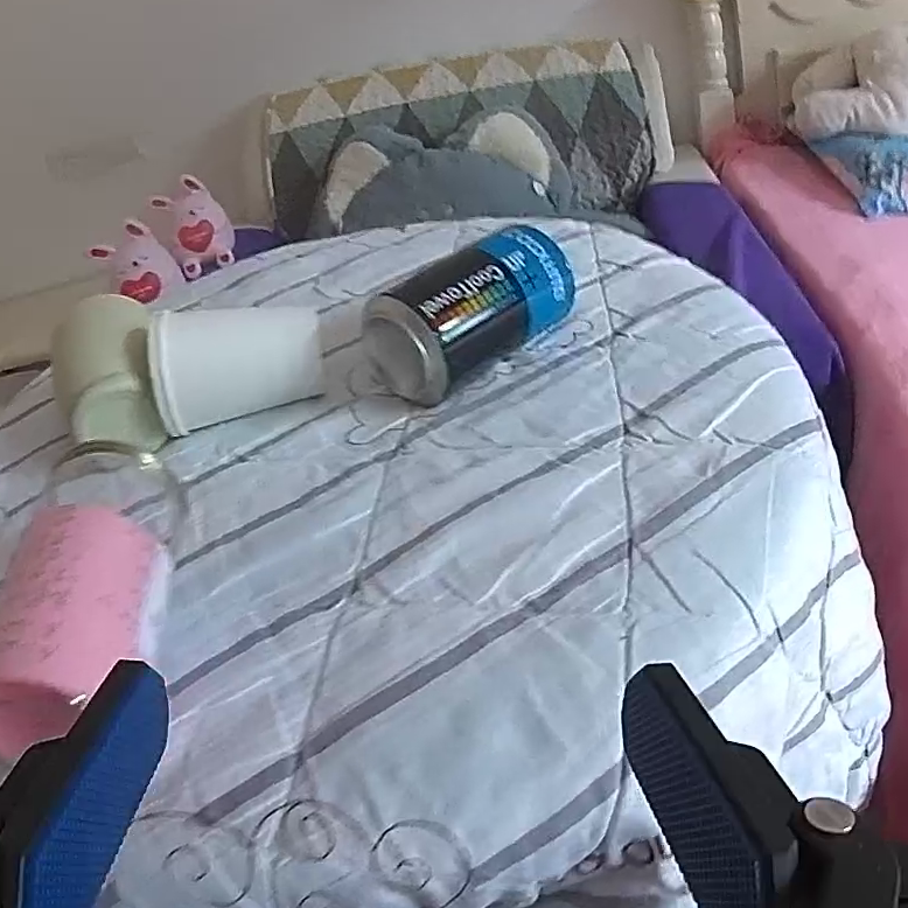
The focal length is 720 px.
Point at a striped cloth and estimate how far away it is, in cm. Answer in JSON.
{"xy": [395, 822], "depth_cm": 20.4}
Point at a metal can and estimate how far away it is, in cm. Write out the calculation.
Location: (493, 295)
Edge pixels: (440, 259), (497, 355)
Size in the image = sqrt((497 - 440)**2 + (355 - 259)**2) = 112 px
Actual size ~ 5.9 cm
Depth = focal length * actual size / size in the image = 720 * 5.9 / 112 = 37.9 cm
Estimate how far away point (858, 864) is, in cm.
6.2
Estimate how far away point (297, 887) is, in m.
0.203
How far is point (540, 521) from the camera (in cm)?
28.6
